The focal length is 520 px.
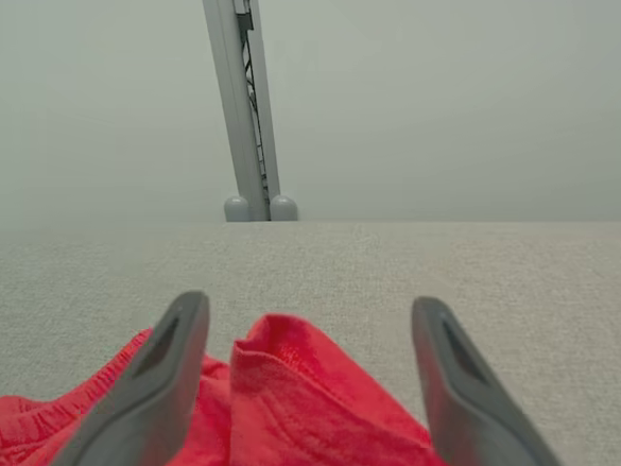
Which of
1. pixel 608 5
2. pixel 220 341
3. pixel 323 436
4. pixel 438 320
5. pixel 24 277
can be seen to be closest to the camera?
pixel 438 320

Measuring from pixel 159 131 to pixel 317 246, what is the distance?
1.387ft

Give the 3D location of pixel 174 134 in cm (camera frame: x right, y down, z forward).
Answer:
(-18.8, -13.6, 73.1)

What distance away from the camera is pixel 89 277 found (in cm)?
38.4

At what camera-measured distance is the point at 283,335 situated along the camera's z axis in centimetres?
16.4

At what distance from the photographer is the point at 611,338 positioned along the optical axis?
28.2cm

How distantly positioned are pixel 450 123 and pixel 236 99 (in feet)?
0.91

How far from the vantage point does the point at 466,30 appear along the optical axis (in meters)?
0.61

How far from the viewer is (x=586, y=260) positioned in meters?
0.36

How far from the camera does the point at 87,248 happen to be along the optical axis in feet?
1.42

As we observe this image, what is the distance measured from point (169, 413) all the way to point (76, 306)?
0.989 ft

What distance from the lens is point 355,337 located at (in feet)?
0.97

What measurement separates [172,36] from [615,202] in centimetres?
60.5

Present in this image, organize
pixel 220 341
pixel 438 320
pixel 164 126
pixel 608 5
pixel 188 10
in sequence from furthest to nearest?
pixel 164 126 > pixel 188 10 > pixel 608 5 > pixel 220 341 > pixel 438 320

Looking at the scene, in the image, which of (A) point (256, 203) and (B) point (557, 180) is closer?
(B) point (557, 180)

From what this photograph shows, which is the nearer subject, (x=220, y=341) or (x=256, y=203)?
(x=220, y=341)

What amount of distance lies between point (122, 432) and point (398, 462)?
0.293ft

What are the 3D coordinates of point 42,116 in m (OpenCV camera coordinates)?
(-0.380, -0.165, 0.750)

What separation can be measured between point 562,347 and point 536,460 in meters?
0.24

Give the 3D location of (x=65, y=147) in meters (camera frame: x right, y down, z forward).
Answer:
(-0.359, -0.125, 0.769)

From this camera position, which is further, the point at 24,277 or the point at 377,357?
the point at 24,277

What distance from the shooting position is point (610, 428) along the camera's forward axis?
229 mm

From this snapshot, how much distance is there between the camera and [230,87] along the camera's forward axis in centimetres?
69.0
